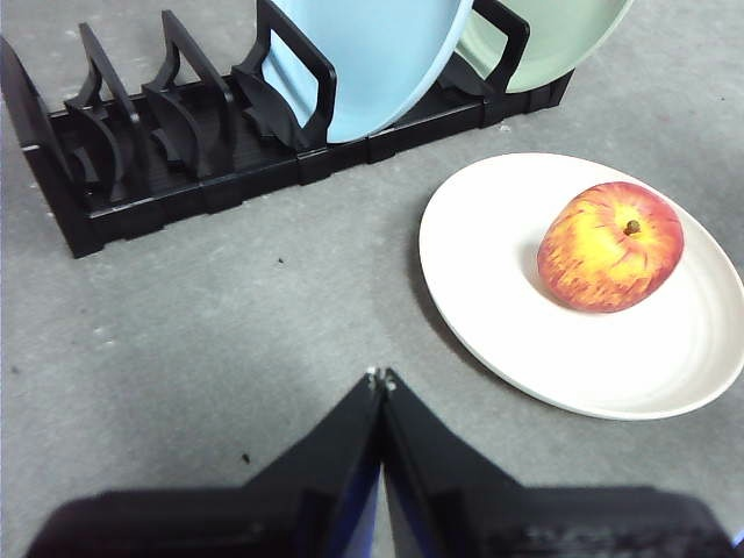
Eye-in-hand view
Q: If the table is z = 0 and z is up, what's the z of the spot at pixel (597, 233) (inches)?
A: 2.5
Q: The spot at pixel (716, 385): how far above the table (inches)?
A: 0.9
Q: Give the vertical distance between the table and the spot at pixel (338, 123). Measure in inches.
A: 1.3
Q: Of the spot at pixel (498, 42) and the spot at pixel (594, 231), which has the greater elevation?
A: spot at pixel (594, 231)
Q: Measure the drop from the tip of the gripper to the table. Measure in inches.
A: 5.4
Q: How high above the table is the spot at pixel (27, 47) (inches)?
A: 0.0
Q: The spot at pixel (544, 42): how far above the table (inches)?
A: 2.4
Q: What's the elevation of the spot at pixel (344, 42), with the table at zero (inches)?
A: 2.5
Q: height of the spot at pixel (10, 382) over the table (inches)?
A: 0.0
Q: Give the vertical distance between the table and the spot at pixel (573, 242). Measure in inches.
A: 2.2
